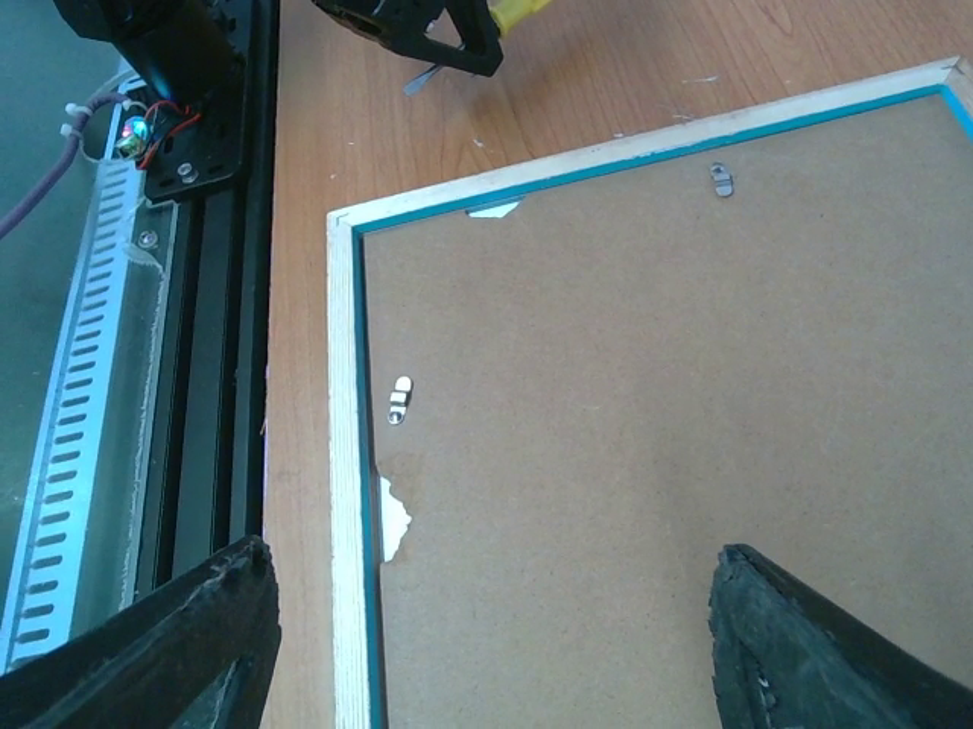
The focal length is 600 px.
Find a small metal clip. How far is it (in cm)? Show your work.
Location: (400, 395)
Opposite edges: (393, 424), (405, 377)
Size in the image = sqrt((405 - 393)^2 + (424 - 377)^2) = 49 px
Real size: about 2.4 cm
Distance = focal length * real size / size in the image = 600 * 2.4 / 49 = 29.4 cm
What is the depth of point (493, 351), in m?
0.297
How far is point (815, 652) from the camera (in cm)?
6.8
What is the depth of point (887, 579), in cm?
22.3
